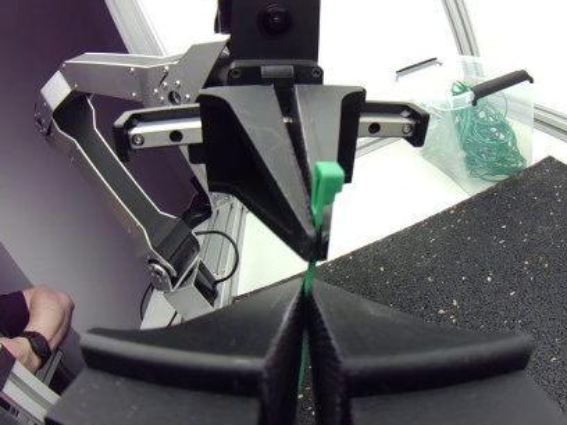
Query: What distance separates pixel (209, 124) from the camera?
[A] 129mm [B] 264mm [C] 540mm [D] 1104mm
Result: [A] 129mm
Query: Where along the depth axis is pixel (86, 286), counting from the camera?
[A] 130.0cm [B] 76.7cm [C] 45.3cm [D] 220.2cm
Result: [A] 130.0cm
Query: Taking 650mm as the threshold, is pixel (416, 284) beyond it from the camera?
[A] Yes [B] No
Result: [B] No
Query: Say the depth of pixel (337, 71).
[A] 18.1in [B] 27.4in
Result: [B] 27.4in
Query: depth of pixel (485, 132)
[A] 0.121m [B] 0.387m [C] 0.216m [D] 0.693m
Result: [B] 0.387m
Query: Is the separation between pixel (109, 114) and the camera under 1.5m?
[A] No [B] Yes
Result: [A] No
